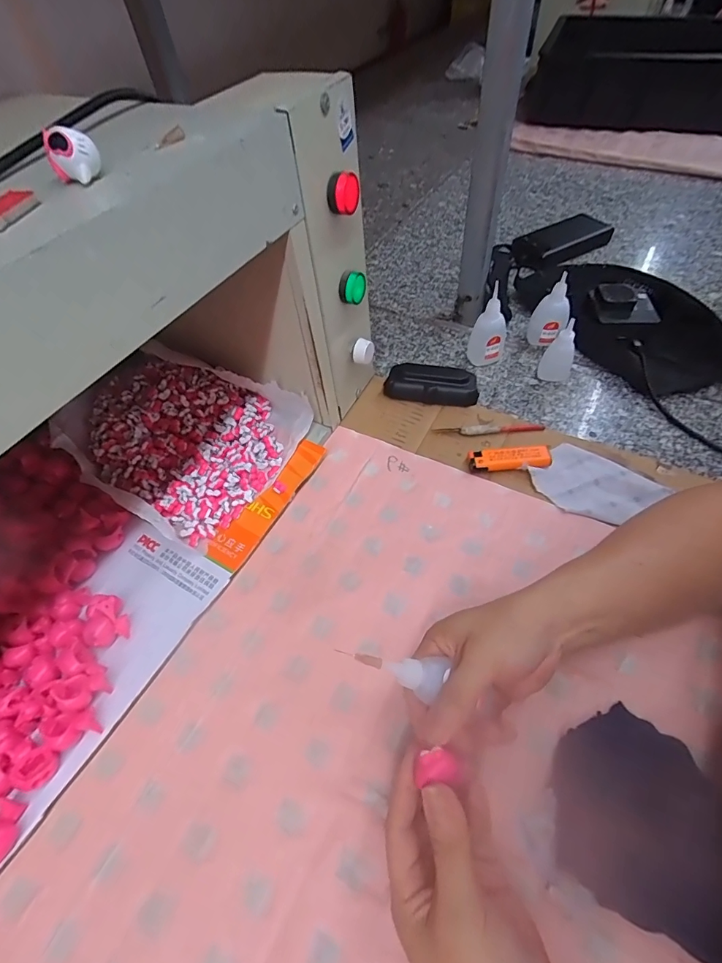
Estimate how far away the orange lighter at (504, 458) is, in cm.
43.7
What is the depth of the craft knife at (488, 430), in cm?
46.8
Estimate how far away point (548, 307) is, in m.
0.522
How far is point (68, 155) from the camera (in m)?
0.198
